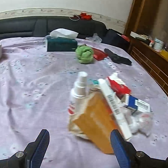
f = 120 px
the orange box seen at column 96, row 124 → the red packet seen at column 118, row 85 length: 16 cm
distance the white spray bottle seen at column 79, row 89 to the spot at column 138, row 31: 146 cm
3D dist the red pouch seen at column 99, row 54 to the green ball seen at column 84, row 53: 12 cm
